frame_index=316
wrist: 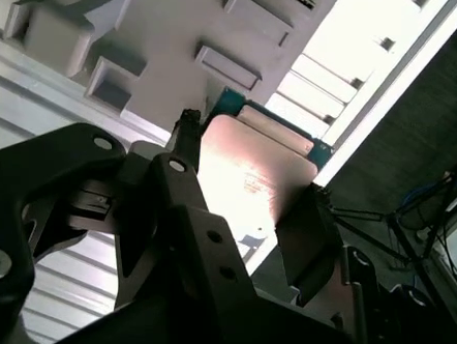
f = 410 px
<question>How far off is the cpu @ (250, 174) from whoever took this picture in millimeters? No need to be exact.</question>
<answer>The distance from the camera to the cpu @ (250, 174) is 144 millimeters.</answer>
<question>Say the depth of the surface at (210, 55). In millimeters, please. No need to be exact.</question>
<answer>The surface at (210, 55) sits 343 millimeters from the camera.</answer>
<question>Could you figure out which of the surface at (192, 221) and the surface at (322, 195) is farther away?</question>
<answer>Looking at the surface at (192, 221) and the surface at (322, 195), the one further back is the surface at (322, 195).</answer>
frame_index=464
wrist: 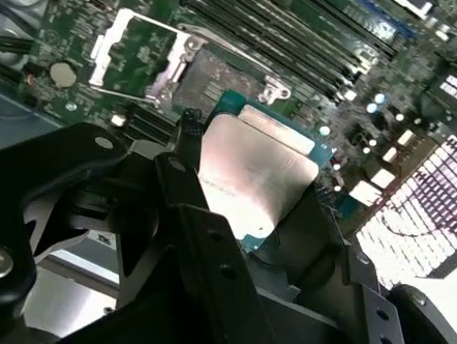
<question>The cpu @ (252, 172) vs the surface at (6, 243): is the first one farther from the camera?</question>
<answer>yes</answer>
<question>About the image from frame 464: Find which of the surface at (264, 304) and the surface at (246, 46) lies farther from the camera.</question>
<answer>Of the surface at (264, 304) and the surface at (246, 46), the one farther from the camera is the surface at (246, 46).</answer>
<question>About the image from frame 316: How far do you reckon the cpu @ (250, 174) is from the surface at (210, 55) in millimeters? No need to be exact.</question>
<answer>The real-world distance between the cpu @ (250, 174) and the surface at (210, 55) is approximately 222 millimeters.</answer>
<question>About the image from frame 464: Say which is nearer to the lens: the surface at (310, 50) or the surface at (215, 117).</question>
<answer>Of the surface at (310, 50) and the surface at (215, 117), nearest the camera position is the surface at (215, 117).</answer>
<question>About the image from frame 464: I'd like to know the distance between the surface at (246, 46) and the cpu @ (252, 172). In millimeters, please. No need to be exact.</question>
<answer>Going straight from the surface at (246, 46) to the cpu @ (252, 172) covers 203 millimeters.</answer>
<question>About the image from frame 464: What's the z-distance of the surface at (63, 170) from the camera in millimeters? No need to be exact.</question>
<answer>By my estimate, the surface at (63, 170) is 89 millimeters from the camera.</answer>
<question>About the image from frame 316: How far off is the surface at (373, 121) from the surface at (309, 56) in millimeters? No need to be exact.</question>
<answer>Measured point to point, the surface at (309, 56) and the surface at (373, 121) are 88 millimeters apart.</answer>
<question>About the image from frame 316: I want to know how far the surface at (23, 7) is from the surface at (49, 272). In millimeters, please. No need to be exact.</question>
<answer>The 3D distance between the surface at (23, 7) and the surface at (49, 272) comes to 302 millimeters.</answer>
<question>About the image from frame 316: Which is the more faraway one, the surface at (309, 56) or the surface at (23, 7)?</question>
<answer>Comparing how far the surface at (309, 56) and the surface at (23, 7) are from the camera, the farther is the surface at (309, 56).</answer>
